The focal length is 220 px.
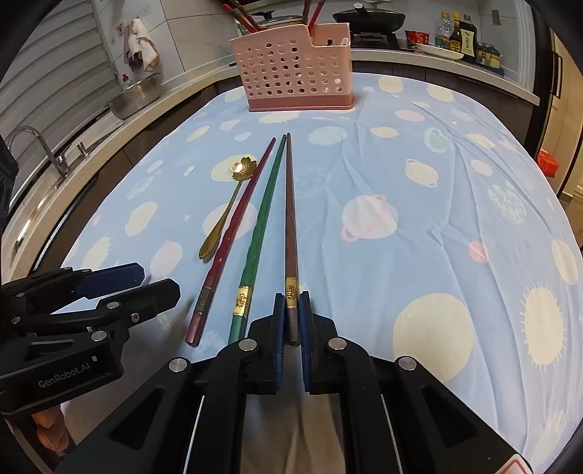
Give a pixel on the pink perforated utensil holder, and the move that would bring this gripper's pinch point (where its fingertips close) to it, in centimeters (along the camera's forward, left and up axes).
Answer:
(295, 73), offset (13.6, -0.3, 29.2)

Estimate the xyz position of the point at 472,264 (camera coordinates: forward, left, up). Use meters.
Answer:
(0.117, -0.121, -0.013)

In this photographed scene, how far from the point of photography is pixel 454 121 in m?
0.240

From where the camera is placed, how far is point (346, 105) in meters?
0.292

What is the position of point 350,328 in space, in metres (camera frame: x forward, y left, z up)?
(0.113, -0.031, -0.045)

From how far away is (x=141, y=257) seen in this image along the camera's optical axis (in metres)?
0.175

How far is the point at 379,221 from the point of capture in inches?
5.98

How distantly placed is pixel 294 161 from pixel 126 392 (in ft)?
0.821

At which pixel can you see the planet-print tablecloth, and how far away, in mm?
[437,182], 166 mm

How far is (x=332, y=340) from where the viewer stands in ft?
0.264

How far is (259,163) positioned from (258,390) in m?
0.208

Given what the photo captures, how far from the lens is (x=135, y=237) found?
0.638 feet

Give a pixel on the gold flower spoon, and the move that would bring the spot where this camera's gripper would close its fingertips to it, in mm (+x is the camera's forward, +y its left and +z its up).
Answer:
[226,208], offset (61, 59, 69)

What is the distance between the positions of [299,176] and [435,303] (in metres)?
0.151

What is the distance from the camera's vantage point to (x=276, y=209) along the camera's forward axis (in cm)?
17.7

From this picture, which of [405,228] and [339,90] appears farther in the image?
[339,90]

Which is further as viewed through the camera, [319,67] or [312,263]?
[319,67]

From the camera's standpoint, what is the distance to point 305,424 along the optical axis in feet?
0.281

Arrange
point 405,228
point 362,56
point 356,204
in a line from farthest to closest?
point 362,56 → point 356,204 → point 405,228

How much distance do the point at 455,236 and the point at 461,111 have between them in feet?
1.099

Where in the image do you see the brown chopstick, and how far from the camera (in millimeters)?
(290, 219), 165 millimeters

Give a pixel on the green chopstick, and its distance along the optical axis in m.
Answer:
[261, 226], 0.168 m
